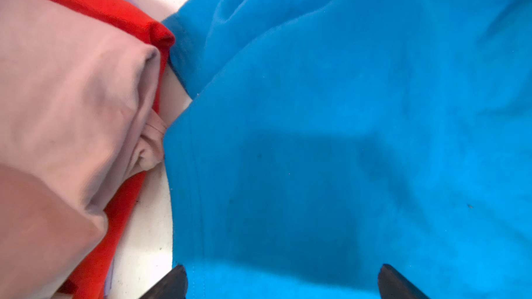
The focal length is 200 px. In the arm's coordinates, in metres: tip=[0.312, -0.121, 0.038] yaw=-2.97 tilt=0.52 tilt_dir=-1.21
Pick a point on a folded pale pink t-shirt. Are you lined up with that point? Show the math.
Folded pale pink t-shirt: at (60, 115)
Where the gripper would land: (284, 256)
Offset right in the image ~ -0.101 m
Offset up in the image ~ 0.073 m
Image right, in the arm's axes = (cos(yaw), sin(yaw)) = (cos(-2.97), sin(-2.97)) = (-0.985, -0.171)
Image up, in the arm's axes = (-sin(yaw), cos(yaw)) = (0.171, -0.985)
Move = offset right * image right + offset up * image up = -0.101 * (-0.985, -0.171) + 0.073 * (0.171, -0.985) = (0.112, -0.055) m
Goal = tip + move = (0.312, -0.121) + (0.112, -0.055) = (0.424, -0.176) m
Length of the move = sqrt(0.112**2 + (-0.055)**2) = 0.125 m
Lined up (within 0.02 m)? 0.125 >= 0.02, so no
